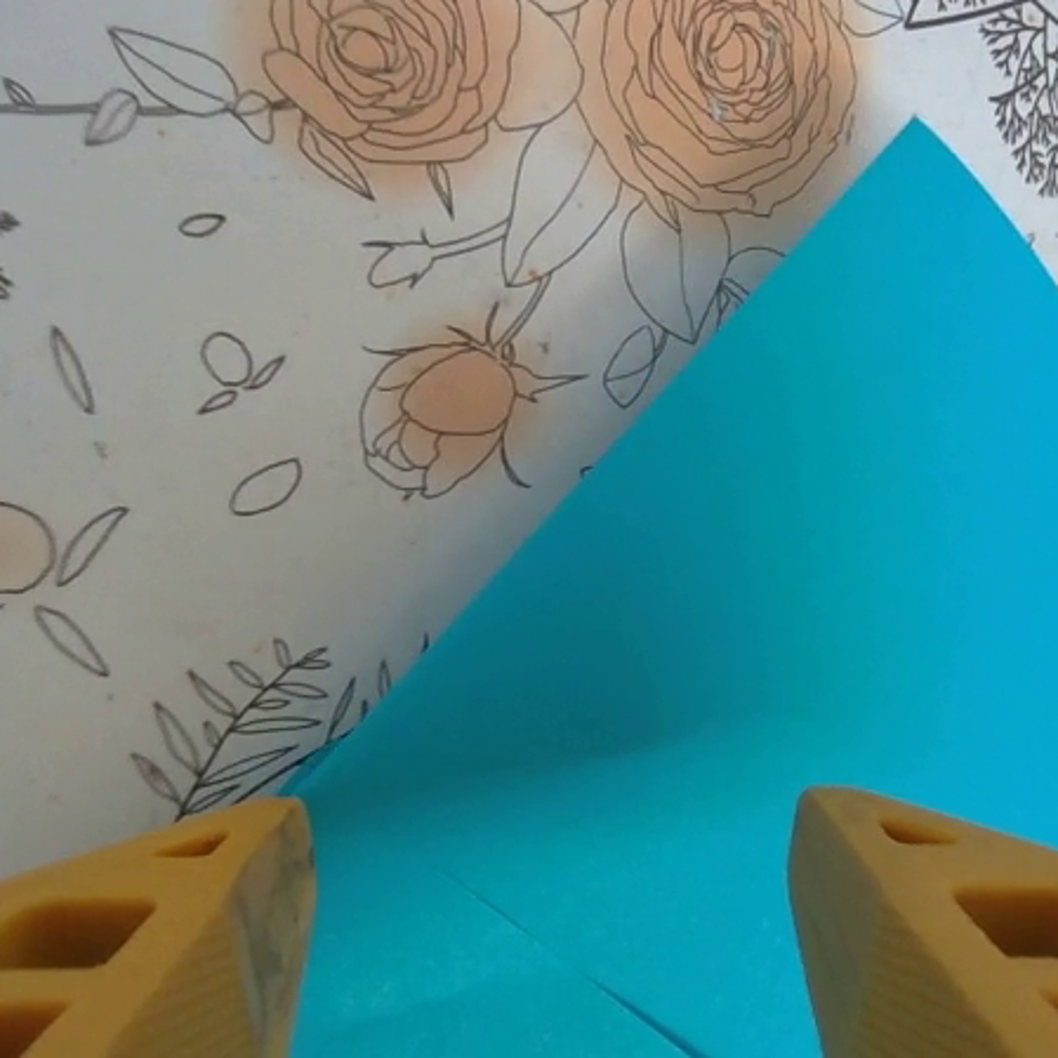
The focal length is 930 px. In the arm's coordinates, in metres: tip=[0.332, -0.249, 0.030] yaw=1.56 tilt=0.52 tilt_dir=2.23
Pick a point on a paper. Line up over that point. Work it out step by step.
Paper: at (849, 564)
Spot straight below the gripper: (488, 771)
Gap right in the picture ≈ 0.051 m
Gap up in the picture ≈ 0.020 m
Picture right, in the arm's axes = (cos(yaw), sin(yaw)) = (cos(1.56), sin(1.56)) = (0.011, 1.000)
Picture up, in the arm's axes = (-sin(yaw), cos(yaw)) = (-1.000, 0.011)
Move = gap right × picture right + gap up × picture up = 0.051 × (0.011, 1.000) + 0.020 × (-1.000, 0.011) = (-0.019, 0.051) m
New position = tip + move = (0.332, -0.249) + (-0.019, 0.051) = (0.313, -0.198) m
Distance to move = √((-0.019)² + 0.051²) = 0.054 m
Lined up already (within 0.02 m)? 0.054 ≥ 0.02, so no
